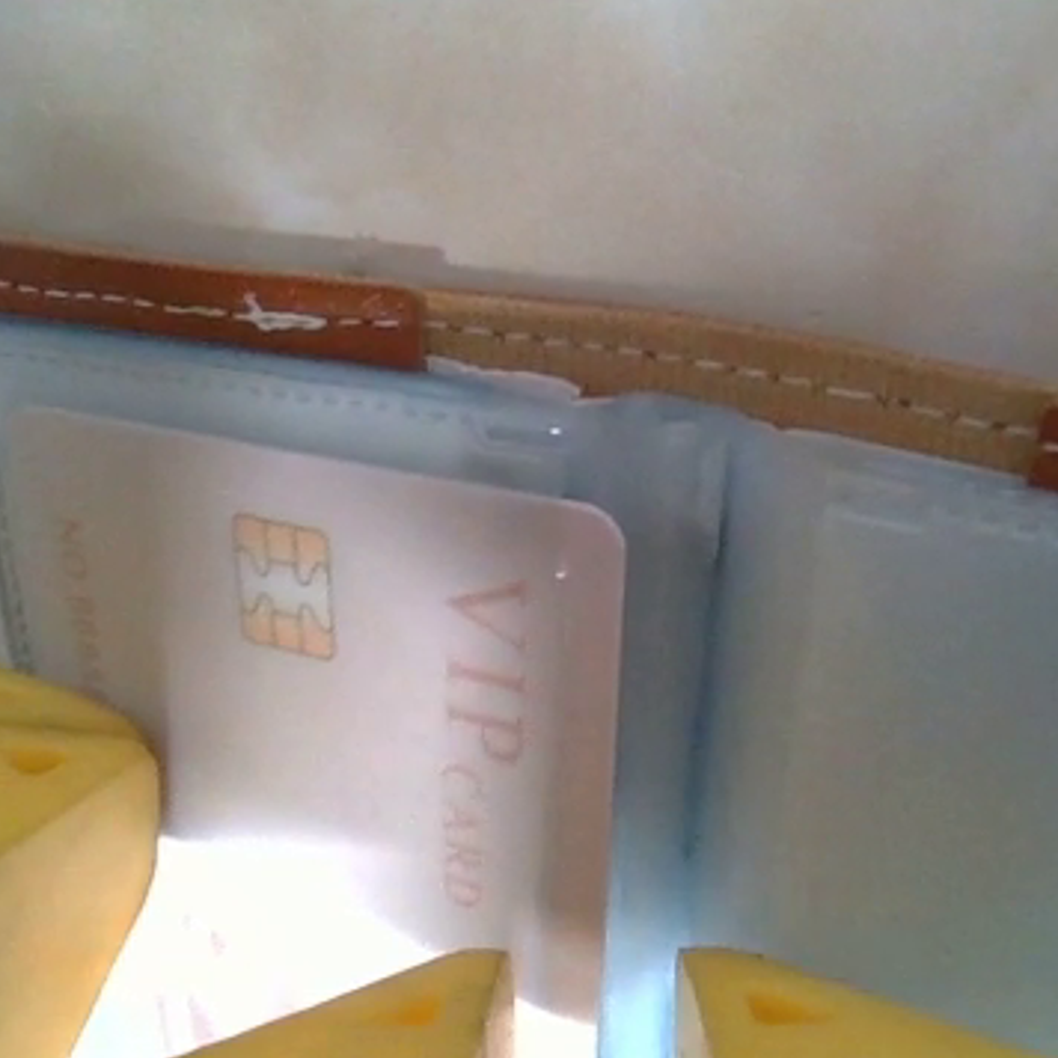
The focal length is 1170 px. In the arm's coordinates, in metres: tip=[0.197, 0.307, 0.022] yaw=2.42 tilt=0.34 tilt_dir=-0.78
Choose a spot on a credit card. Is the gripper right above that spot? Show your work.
Credit card: at (384, 685)
Where the gripper would land: (602, 992)
Gap right in the picture ≈ -0.018 m
Gap up in the picture ≈ 0.025 m
Picture right, in the arm's axes = (cos(yaw), sin(yaw)) = (cos(2.42), sin(2.42)) = (-0.751, 0.661)
Picture up, in the arm's axes = (-sin(yaw), cos(yaw)) = (-0.661, -0.751)
Move = gap right * picture right + gap up * picture up = -0.018 * (-0.751, 0.661) + 0.025 * (-0.661, -0.751) = (-0.003, -0.031) m
Target = tip + move = (0.197, 0.307) + (-0.003, -0.031) = (0.194, 0.276) m
Distance to move = sqrt((-0.003)^2 + (-0.031)^2) = 0.031 m
Lined up (within 0.02 m)? 0.031 >= 0.02, so no
